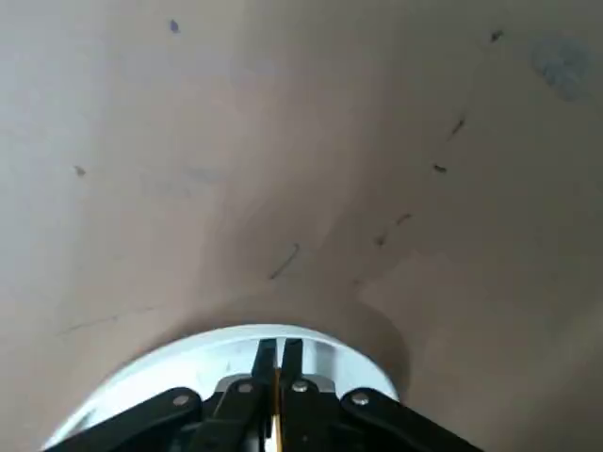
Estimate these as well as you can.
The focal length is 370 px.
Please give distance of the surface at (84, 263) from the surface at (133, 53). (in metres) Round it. 0.08
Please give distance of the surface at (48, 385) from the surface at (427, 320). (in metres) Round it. 0.19
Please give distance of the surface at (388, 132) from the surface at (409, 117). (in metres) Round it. 0.01
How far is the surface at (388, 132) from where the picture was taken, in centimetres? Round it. 15
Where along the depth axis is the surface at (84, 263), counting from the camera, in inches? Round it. 5
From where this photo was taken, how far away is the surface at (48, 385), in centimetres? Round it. 15
